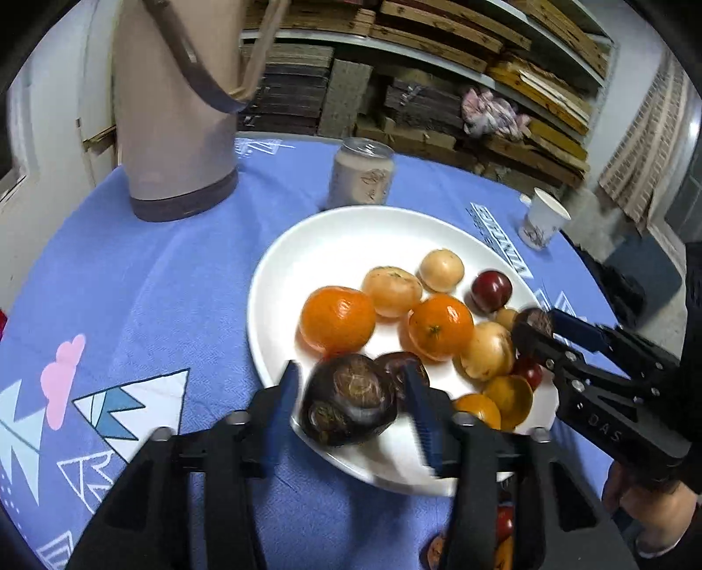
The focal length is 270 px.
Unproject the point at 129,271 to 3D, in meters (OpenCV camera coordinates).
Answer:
(-0.215, -0.026, 0.194)

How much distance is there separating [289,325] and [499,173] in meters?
1.376

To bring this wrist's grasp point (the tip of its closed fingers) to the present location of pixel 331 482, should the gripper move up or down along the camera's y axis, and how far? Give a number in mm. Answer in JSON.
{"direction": "down", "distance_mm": 73}

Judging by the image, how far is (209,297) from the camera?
0.648 ft

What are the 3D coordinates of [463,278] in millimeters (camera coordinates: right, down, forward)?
(103, -18, 236)

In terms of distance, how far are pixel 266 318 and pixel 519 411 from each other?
175 millimetres

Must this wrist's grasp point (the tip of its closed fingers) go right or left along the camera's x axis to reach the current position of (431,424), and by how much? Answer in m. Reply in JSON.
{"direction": "right", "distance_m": 0.025}

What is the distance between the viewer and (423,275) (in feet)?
0.767

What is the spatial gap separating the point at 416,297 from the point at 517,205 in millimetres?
463

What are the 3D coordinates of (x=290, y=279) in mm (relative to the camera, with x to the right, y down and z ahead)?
(-46, -14, 200)

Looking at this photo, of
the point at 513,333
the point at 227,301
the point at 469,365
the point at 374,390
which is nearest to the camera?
the point at 374,390

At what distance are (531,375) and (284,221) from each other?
27.6cm

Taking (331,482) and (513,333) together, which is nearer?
(331,482)

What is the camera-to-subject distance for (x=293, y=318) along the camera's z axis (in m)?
0.185

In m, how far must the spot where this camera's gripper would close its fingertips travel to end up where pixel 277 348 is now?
0.054

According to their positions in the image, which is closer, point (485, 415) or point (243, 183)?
point (485, 415)

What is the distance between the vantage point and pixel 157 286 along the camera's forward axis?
0.193m

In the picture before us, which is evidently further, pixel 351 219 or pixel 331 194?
pixel 331 194

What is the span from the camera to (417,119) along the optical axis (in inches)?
39.59

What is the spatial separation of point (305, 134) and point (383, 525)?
134.1cm

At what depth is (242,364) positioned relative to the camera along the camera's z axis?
6.67 inches

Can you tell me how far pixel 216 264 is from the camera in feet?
0.726

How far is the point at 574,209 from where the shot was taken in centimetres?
117.8

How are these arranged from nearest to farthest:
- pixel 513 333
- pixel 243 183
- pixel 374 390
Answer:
pixel 374 390 → pixel 513 333 → pixel 243 183

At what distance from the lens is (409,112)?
3.227ft

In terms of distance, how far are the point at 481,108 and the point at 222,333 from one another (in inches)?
52.73

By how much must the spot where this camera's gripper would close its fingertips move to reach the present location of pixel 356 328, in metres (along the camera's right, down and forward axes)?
(0.003, -0.018, 0.023)
